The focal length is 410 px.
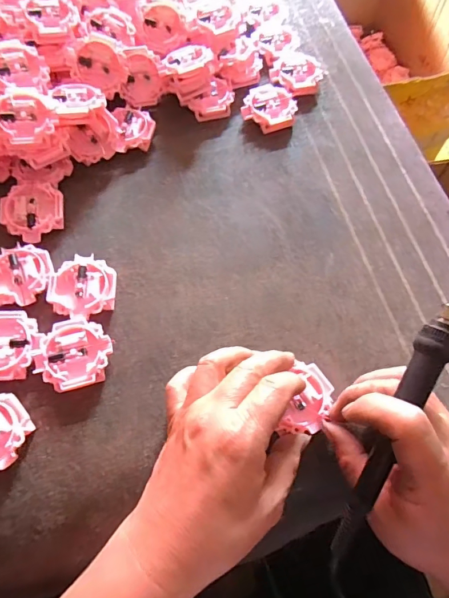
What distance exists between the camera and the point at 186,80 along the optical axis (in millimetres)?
398

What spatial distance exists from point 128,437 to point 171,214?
19.5 centimetres

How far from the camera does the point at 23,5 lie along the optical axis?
0.383 metres

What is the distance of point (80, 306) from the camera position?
0.318m

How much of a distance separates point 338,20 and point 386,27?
0.645 metres

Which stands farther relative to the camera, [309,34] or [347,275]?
[309,34]

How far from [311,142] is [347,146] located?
0.036 meters

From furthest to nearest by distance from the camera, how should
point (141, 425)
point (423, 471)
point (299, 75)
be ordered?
point (299, 75)
point (141, 425)
point (423, 471)

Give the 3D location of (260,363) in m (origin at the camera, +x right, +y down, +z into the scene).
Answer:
(0.023, 0.042, 0.265)

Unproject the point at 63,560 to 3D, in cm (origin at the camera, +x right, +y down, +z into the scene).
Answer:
(-10.8, 17.7, 27.6)

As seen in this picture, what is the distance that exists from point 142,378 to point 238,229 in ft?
0.508

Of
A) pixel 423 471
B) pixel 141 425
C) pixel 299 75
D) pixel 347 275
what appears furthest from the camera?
pixel 299 75

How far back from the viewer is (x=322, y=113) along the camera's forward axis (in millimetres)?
429

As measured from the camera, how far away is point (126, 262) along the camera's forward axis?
35.0 cm

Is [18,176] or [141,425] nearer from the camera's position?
[141,425]

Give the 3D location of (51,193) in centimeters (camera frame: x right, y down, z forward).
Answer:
(-15.3, -9.3, 36.1)

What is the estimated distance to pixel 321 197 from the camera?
38.3cm

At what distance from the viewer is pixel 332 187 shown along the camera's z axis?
38.7 cm

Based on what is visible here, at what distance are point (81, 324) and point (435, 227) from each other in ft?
1.034

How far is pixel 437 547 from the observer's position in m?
0.236

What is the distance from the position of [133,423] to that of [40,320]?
0.361ft

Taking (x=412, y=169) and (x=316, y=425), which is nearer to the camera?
(x=316, y=425)

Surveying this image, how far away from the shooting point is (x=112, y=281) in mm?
332
